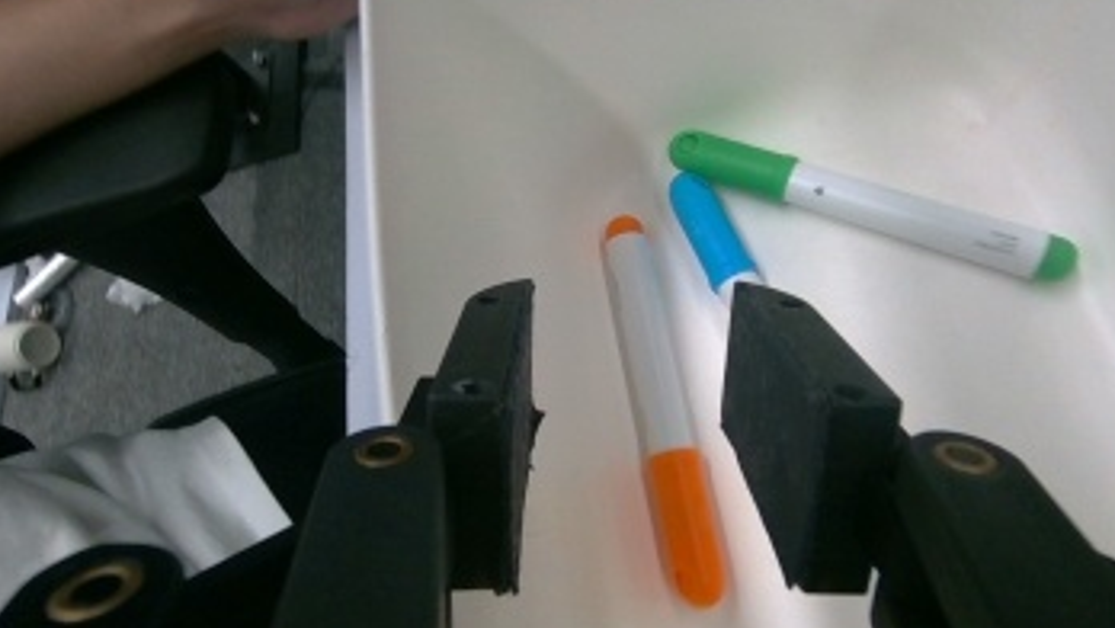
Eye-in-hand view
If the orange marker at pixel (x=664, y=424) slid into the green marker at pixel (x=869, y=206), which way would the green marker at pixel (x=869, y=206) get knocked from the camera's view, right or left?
right
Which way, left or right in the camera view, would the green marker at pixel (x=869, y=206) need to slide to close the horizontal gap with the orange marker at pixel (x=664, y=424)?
left
